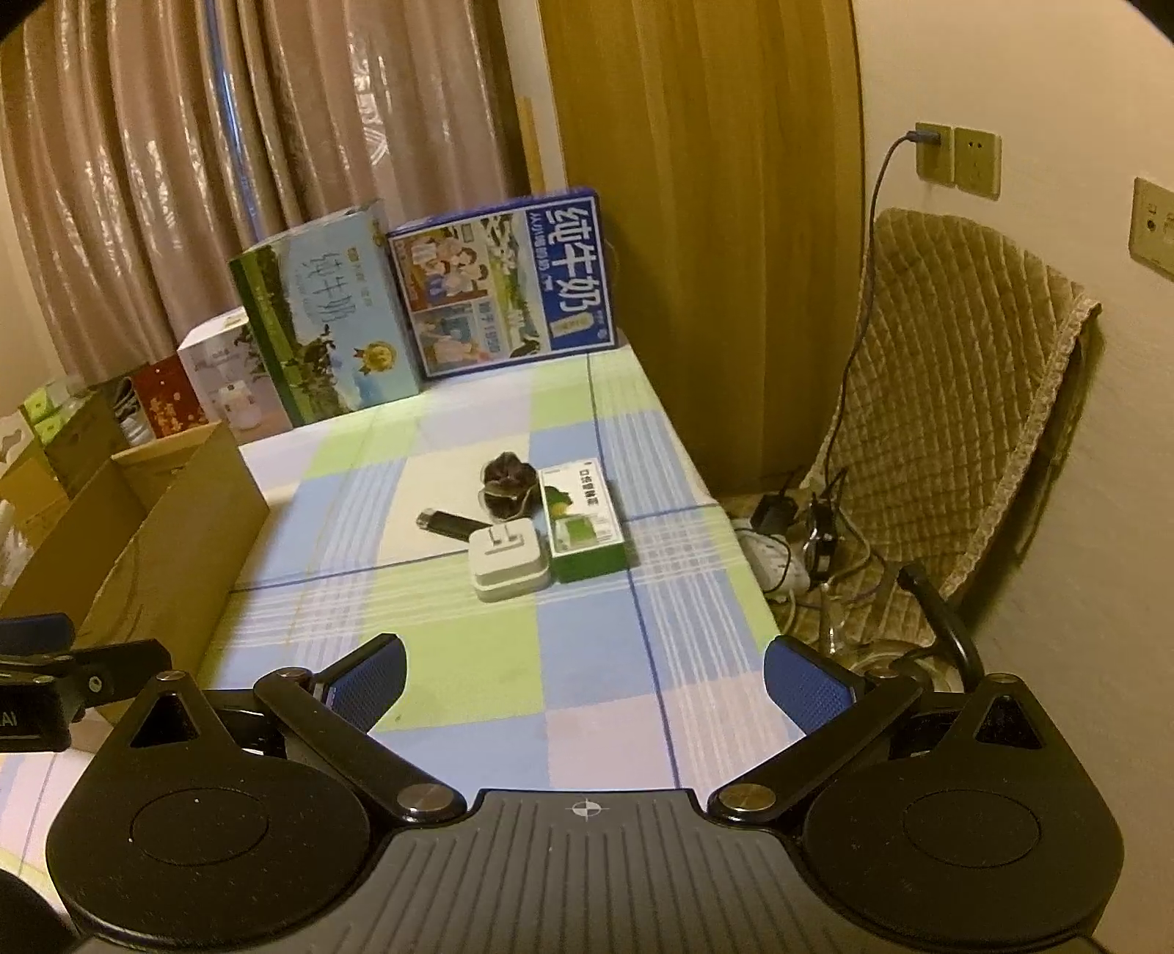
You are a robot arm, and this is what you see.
### To set a cup down as far from the cardboard box seen at (230, 379) as possible, which side of the image should it go on, left or right?
right

### If this photo were rotated 90 degrees counterclockwise, would the cardboard box seen at (230, 379) end up nearer the bottom or top?
bottom

